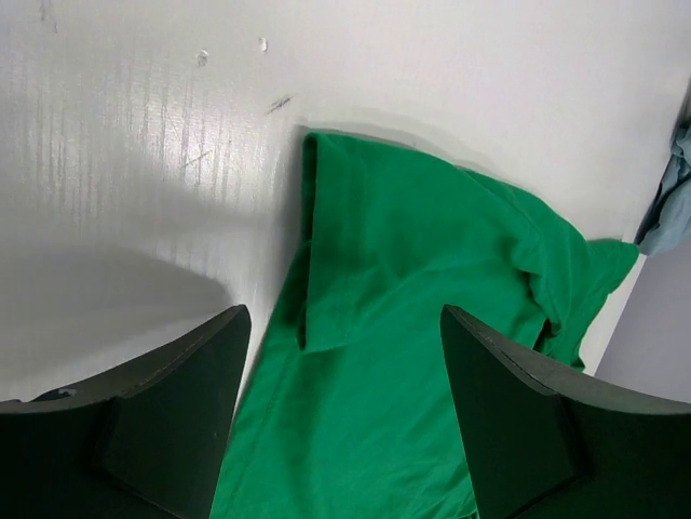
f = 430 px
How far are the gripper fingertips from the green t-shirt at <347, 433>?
About 111 mm straight-line.
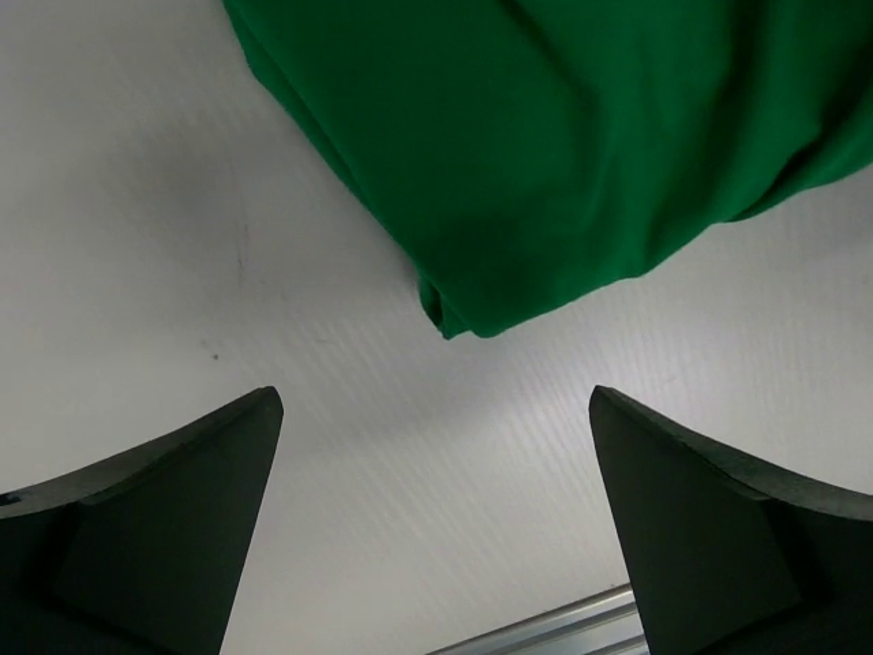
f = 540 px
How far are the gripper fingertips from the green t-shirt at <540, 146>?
About 72 mm straight-line.
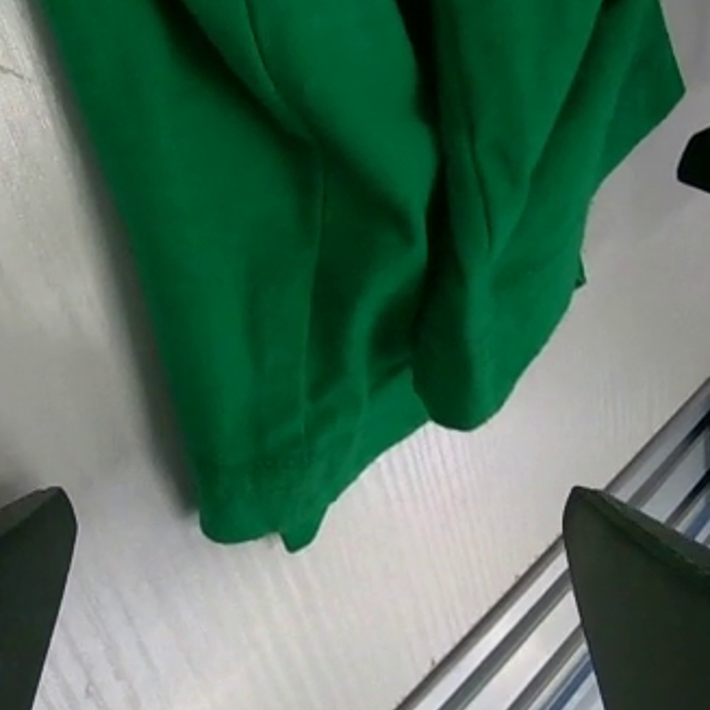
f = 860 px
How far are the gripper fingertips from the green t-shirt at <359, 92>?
About 75 mm straight-line.
